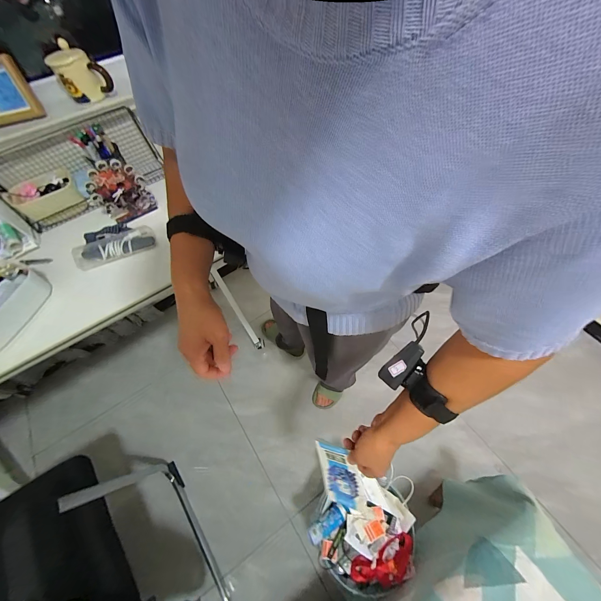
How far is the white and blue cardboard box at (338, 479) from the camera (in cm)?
46.9
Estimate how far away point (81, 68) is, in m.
0.616
